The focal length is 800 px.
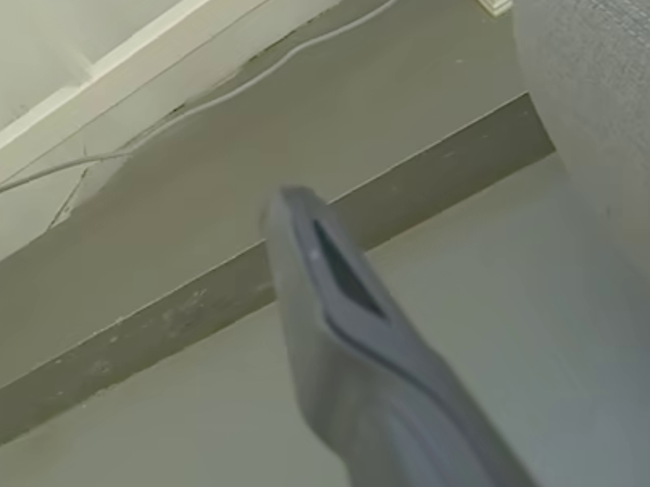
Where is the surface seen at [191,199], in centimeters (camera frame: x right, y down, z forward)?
(-14.6, -4.9, 90.3)

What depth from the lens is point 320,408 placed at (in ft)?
0.309

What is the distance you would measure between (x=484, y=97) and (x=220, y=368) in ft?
1.162

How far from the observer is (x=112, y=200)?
98.8 cm

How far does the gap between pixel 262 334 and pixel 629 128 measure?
48.9 cm

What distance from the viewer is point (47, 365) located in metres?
0.843

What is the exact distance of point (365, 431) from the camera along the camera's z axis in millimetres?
87

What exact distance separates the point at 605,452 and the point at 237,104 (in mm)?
556

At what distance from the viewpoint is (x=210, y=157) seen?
0.934 m

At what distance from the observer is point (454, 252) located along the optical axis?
2.502 ft

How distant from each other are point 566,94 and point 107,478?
0.577m

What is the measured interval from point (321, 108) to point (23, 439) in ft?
1.659

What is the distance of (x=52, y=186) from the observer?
3.521 feet

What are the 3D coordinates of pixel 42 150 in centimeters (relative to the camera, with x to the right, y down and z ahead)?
(-29.5, -9.7, 81.3)

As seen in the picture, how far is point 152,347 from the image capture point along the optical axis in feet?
2.779

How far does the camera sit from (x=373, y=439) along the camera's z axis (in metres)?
0.084

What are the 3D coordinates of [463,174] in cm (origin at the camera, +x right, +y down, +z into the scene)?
(12.1, -6.4, 78.0)
